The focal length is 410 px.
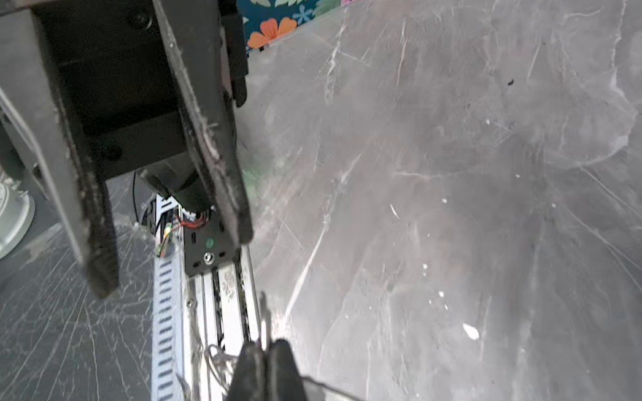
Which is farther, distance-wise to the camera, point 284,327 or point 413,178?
point 413,178

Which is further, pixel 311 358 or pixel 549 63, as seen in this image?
pixel 549 63

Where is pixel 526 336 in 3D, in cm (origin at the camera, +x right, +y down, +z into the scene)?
(16.2, 9.8, 38.8)

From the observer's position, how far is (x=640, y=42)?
477 mm

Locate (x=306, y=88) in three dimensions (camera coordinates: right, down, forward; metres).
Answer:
(-0.022, -0.158, 0.599)

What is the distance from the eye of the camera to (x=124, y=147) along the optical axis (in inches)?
5.84

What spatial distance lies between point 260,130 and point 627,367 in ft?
1.42

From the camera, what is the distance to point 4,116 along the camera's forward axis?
0.321 ft

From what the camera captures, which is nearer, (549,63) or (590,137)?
(590,137)

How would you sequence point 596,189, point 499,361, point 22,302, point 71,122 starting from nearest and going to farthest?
1. point 71,122
2. point 499,361
3. point 596,189
4. point 22,302

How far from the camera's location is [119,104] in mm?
141

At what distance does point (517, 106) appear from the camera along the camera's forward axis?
485 millimetres

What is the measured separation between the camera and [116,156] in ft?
0.49

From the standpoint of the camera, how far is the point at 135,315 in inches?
19.47

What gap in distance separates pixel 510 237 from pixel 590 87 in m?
0.19

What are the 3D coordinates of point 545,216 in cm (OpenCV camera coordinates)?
(20.3, 0.8, 42.6)

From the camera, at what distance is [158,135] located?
5.99 inches

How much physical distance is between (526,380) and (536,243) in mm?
110

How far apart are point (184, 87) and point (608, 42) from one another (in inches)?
21.21

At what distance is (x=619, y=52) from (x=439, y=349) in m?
0.36

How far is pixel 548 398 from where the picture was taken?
0.37 m

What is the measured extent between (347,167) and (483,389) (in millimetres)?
239

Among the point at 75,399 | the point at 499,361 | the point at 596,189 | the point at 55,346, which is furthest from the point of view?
the point at 55,346
